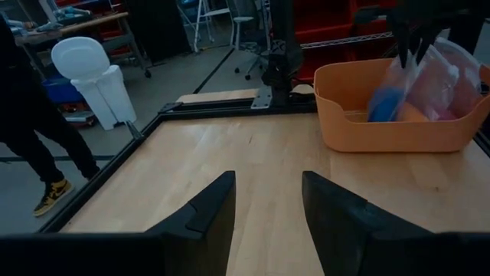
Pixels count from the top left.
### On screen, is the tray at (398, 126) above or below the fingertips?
The tray at (398, 126) appears above the fingertips in the image.

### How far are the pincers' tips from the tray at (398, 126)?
The fingertips are 37.8 centimeters from the tray at (398, 126).

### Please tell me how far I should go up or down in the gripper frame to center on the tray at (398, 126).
The up/down offset of the tray at (398, 126) from the tool axis, in the gripper frame, is 6.0 centimeters down.

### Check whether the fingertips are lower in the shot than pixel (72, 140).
Yes.

